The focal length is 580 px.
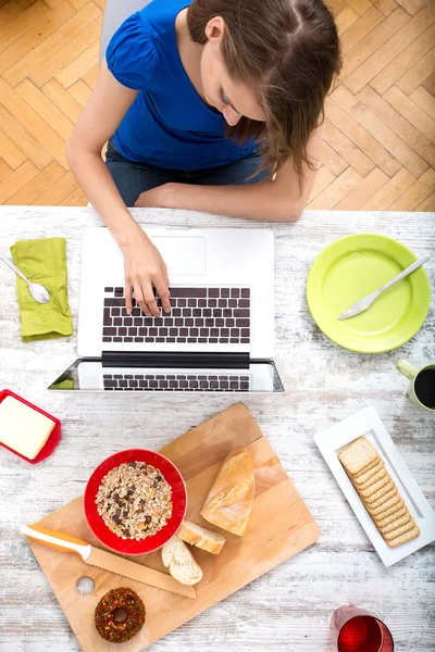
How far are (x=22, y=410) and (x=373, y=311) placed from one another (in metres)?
0.68

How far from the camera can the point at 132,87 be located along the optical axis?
1.02 metres

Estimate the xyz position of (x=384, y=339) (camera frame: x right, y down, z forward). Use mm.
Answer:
(310, 25, 1075)

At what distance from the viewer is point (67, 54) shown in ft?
6.04

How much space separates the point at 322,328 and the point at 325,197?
33.7 inches

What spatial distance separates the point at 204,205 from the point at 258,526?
61cm

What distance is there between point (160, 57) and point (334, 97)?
3.27ft

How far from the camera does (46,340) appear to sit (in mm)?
1095

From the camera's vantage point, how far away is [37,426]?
1050 millimetres

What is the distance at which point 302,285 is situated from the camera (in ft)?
3.65

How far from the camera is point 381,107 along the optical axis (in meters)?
1.83

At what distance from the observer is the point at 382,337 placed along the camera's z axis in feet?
3.54

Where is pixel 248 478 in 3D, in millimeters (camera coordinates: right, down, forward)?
(56, 276, 1046)

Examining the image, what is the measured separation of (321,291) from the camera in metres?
1.09

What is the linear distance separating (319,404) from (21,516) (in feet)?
1.94

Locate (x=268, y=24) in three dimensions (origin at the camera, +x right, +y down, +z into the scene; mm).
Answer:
(67, -399, 766)

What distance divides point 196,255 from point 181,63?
1.09 ft

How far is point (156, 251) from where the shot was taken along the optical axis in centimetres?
107

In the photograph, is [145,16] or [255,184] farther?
[255,184]
